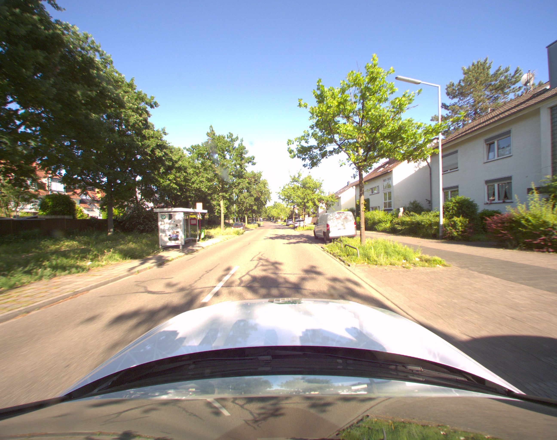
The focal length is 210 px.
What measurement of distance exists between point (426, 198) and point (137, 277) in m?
28.1

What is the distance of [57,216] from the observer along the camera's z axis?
21.0 m

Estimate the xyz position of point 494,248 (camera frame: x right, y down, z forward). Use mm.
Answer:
(8188, 1123, 8058)

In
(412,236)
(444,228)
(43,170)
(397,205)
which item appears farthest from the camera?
(397,205)

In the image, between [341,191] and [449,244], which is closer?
[449,244]

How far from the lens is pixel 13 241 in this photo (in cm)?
1405

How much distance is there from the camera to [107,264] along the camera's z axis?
8184 millimetres

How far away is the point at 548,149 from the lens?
34.5 feet

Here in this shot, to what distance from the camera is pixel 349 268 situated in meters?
6.38

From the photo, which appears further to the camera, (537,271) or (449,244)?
(449,244)

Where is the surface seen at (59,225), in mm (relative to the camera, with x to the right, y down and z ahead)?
(-19771, 593, 18470)

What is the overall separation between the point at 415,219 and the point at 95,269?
1676cm

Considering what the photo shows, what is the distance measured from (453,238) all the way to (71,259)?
1717 cm

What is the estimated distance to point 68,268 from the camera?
716 centimetres

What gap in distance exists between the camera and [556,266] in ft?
17.0

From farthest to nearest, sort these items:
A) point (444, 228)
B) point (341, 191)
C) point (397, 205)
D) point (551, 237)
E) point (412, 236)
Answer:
point (341, 191) > point (397, 205) > point (412, 236) > point (444, 228) > point (551, 237)

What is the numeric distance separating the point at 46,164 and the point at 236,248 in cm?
1071

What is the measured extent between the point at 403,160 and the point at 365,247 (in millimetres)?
3942

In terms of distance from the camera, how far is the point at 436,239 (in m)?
11.6

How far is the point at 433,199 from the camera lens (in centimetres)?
1903

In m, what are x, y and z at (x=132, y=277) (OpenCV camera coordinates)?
(-4.76, 1.83, 6.59)

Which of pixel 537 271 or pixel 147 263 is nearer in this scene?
pixel 537 271

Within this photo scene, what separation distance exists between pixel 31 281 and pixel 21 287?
31 centimetres
